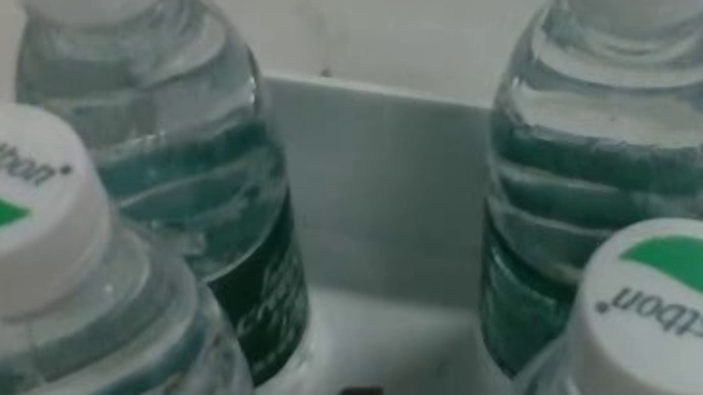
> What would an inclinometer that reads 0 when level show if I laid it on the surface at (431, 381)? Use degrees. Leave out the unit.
1
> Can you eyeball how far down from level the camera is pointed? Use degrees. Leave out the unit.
54
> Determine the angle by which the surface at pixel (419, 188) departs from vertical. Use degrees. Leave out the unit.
5
